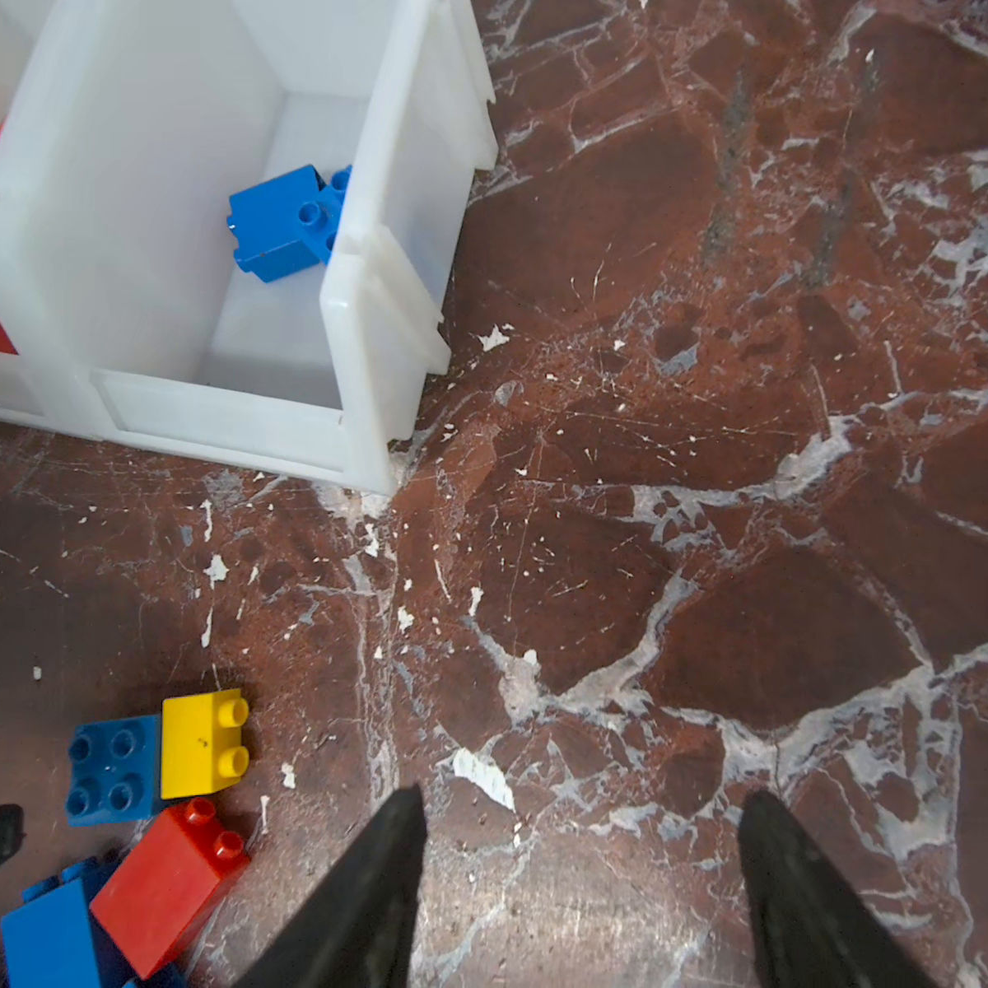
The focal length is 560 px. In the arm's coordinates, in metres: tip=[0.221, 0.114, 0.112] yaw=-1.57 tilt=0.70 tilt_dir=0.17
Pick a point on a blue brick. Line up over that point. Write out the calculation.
Blue brick: pixel (60, 948)
Going straight down, the gripper lands at: (621, 720)
Offset right in the image ≈ -0.192 m
Offset up in the image ≈ -0.072 m
Image right, in the arm's axes = (cos(yaw), sin(yaw)) = (cos(-1.57), sin(-1.57)) = (0.001, -1.000)
Image up, in the arm's axes = (-sin(yaw), cos(yaw)) = (1.000, 0.001)
Move = offset right × image right + offset up × image up = -0.192 × (0.001, -1.000) + (-0.072) × (1.000, 0.001) = (-0.072, 0.192) m
Goal = tip + move = (0.221, 0.114) + (-0.072, 0.192) = (0.149, 0.306) m
Distance to move = √((-0.072)² + 0.192²) = 0.205 m
Lined up before the move (within 0.02 m)? 0.205 ≥ 0.02, so no
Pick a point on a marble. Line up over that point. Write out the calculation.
Marble: pixel (888, 512)
Going straight down, the gripper lands at: (621, 720)
Offset right in the image ≈ 0.097 m
Offset up in the image ≈ 0.069 m
Image right, in the arm's axes = (cos(yaw), sin(yaw)) = (cos(-1.57), sin(-1.57)) = (0.001, -1.000)
Image up, in the arm's axes = (-sin(yaw), cos(yaw)) = (1.000, 0.001)
Move = offset right × image right + offset up × image up = 0.097 × (0.001, -1.000) + 0.069 × (1.000, 0.001) = (0.069, -0.097) m
Goal = tip + move = (0.221, 0.114) + (0.069, -0.097) = (0.290, 0.017) m
Distance to move = √(0.069² + (-0.097)²) = 0.119 m
Lined up before the move (within 0.02 m)? 0.119 ≥ 0.02, so no
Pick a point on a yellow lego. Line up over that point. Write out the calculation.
Yellow lego: pixel (202, 752)
Going straight down, the gripper lands at: (621, 720)
Offset right in the image ≈ -0.148 m
Offset up in the image ≈ -0.012 m
Image right, in the arm's axes = (cos(yaw), sin(yaw)) = (cos(-1.57), sin(-1.57)) = (0.001, -1.000)
Image up, in the arm's axes = (-sin(yaw), cos(yaw)) = (1.000, 0.001)
Move = offset right × image right + offset up × image up = -0.148 × (0.001, -1.000) + (-0.012) × (1.000, 0.001) = (-0.012, 0.148) m
Goal = tip + move = (0.221, 0.114) + (-0.012, 0.148) = (0.209, 0.262) m
Distance to move = √((-0.012)² + 0.148²) = 0.148 m
Lined up before the move (within 0.02 m)? 0.148 ≥ 0.02, so no
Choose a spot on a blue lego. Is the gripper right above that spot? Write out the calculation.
Blue lego: pixel (114, 749)
Going straight down, the gripper lands at: (621, 720)
Offset right in the image ≈ -0.177 m
Offset up in the image ≈ -0.010 m
Image right, in the arm's axes = (cos(yaw), sin(yaw)) = (cos(-1.57), sin(-1.57)) = (0.001, -1.000)
Image up, in the arm's axes = (-sin(yaw), cos(yaw)) = (1.000, 0.001)
Move = offset right × image right + offset up × image up = -0.177 × (0.001, -1.000) + (-0.010) × (1.000, 0.001) = (-0.010, 0.177) m
Goal = tip + move = (0.221, 0.114) + (-0.010, 0.177) = (0.211, 0.291) m
Distance to move = √((-0.010)² + 0.177²) = 0.177 m
Lined up (within 0.02 m)? 0.177 ≥ 0.02, so no
